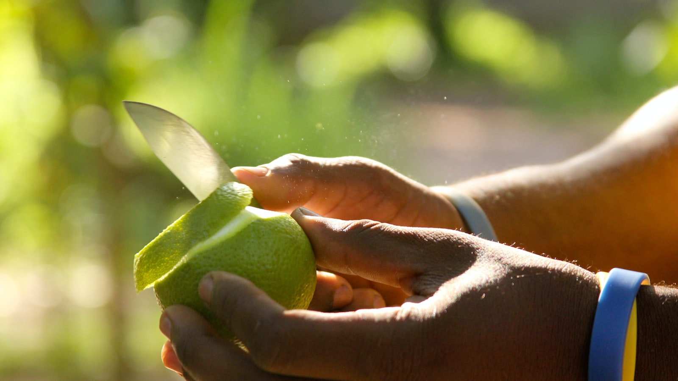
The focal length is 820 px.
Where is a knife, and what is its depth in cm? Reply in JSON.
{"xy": [181, 149], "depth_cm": 37.4}
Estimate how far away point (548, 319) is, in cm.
33.1
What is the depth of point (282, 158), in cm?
43.1
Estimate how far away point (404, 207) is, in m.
0.51
